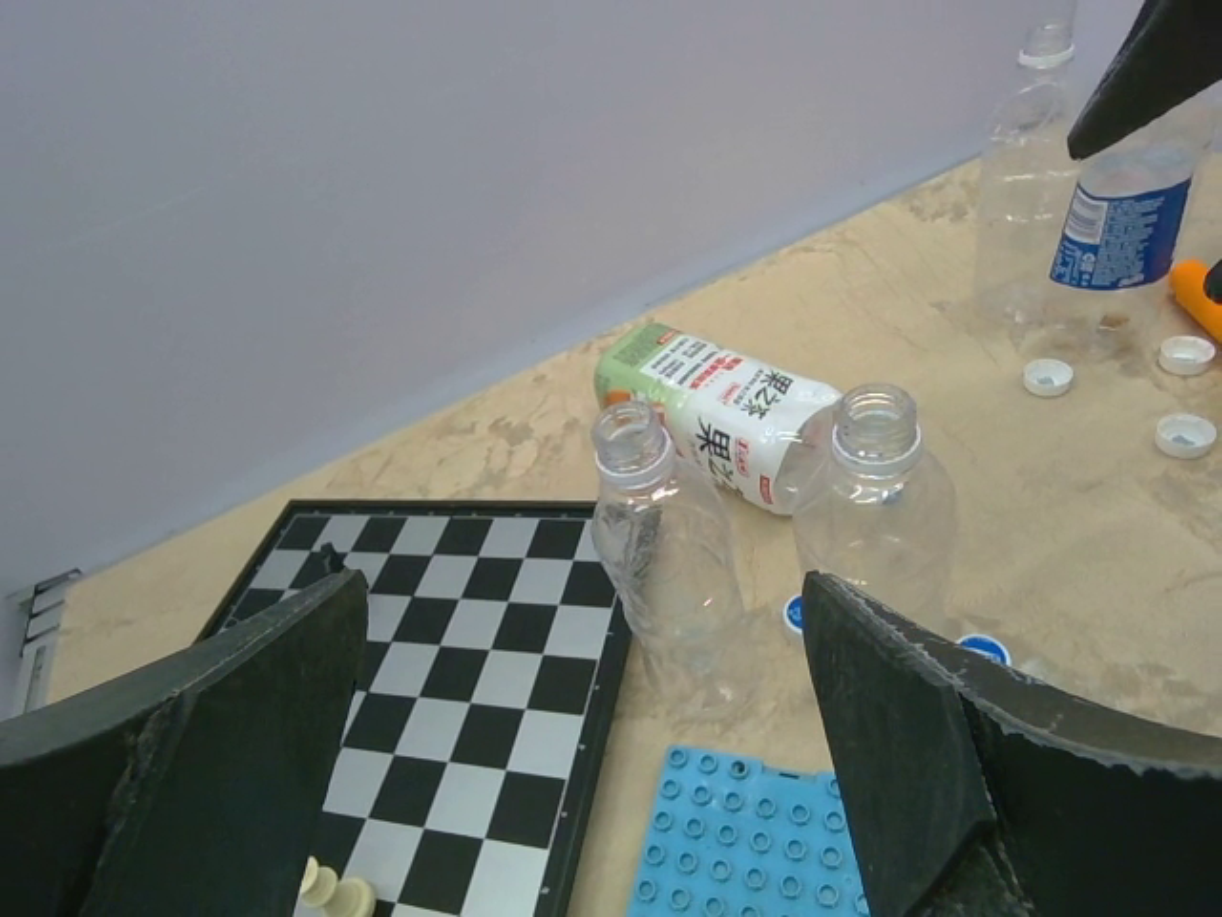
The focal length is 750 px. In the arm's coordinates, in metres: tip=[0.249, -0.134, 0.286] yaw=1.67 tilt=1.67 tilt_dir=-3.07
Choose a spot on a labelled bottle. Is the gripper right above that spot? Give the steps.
Labelled bottle: at (663, 549)
Where the gripper would land: below the image
Error right in the image ≈ 0.000 m
Error up in the image ≈ 0.108 m
Image right, in the arm's axes = (cos(yaw), sin(yaw)) = (cos(1.67), sin(1.67)) = (-0.099, 0.995)
Image up, in the arm's axes = (-sin(yaw), cos(yaw)) = (-0.995, -0.099)
Move = error right × image right + error up × image up = 0.000 × (-0.099, 0.995) + 0.108 × (-0.995, -0.099) = (-0.107, -0.011) m
New position = tip + move = (0.249, -0.134) + (-0.107, -0.011) = (0.142, -0.145) m
Length of the move = √((-0.107)² + (-0.011)²) = 0.108 m
Lined up (within 0.02 m)? 0.108 ≥ 0.02, so no
